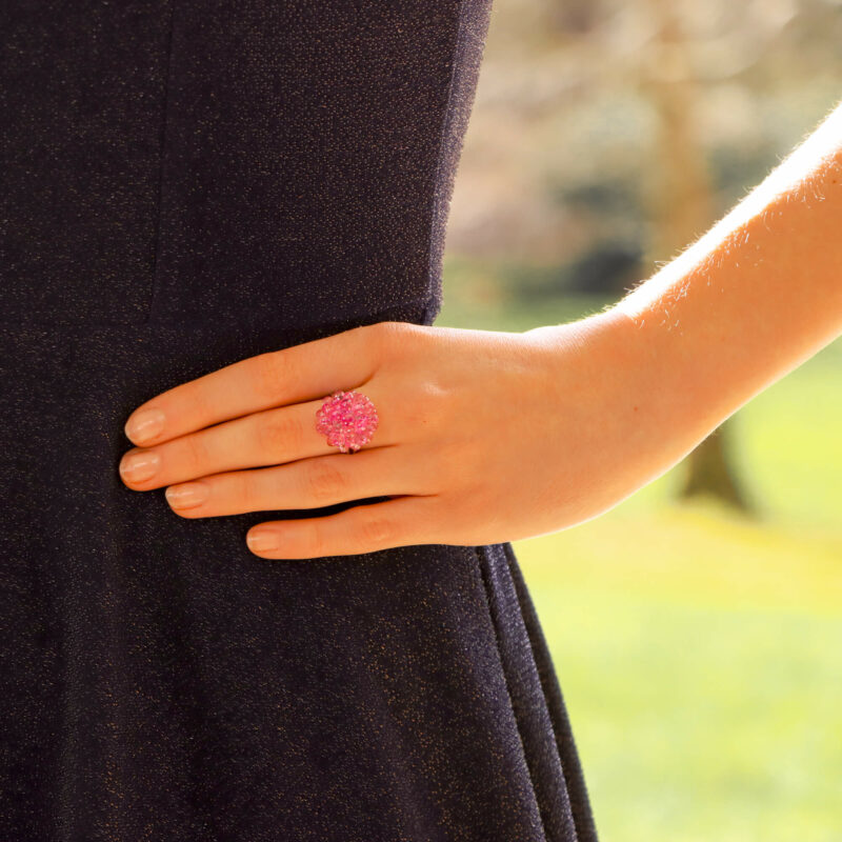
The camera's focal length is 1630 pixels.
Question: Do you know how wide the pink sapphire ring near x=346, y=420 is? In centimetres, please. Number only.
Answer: 2.0

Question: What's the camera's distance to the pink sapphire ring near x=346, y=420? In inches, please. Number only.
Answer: 21.3

